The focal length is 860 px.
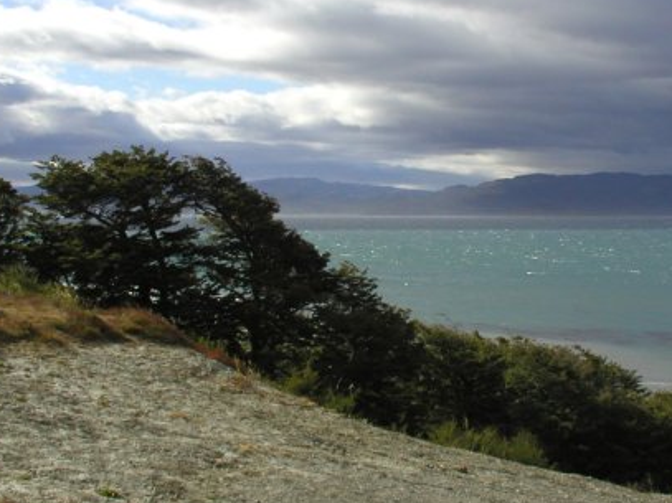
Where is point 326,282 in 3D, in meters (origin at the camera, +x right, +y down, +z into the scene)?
(-0.37, 1.23, 33.50)

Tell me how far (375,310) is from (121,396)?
1825cm

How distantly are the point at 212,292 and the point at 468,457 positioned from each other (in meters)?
17.0

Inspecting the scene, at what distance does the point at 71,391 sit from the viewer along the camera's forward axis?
14205mm

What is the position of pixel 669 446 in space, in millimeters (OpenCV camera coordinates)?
(14428, 8436, 36314)

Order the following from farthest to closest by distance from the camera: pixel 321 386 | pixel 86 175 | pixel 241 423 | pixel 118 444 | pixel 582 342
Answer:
pixel 582 342
pixel 86 175
pixel 321 386
pixel 241 423
pixel 118 444

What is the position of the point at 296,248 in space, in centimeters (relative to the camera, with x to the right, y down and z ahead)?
(-153, -13, 3359)

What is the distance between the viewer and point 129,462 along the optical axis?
35.5ft

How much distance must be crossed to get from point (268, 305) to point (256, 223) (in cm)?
347

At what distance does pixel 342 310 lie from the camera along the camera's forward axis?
31.2 meters

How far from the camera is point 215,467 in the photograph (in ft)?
36.4

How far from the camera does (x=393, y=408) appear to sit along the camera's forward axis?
3064 centimetres

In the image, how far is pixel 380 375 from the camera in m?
30.2

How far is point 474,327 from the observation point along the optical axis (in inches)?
2881

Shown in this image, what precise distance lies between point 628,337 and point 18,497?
6762cm

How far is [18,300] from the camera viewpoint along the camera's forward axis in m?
20.3

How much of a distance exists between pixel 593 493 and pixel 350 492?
16.7 feet

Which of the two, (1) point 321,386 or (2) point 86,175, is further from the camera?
(2) point 86,175

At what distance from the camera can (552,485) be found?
540 inches

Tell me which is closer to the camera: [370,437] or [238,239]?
[370,437]

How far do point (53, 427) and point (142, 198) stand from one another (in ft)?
61.4

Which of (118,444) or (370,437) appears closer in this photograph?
(118,444)

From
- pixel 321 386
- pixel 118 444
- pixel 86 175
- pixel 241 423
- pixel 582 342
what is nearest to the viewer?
pixel 118 444
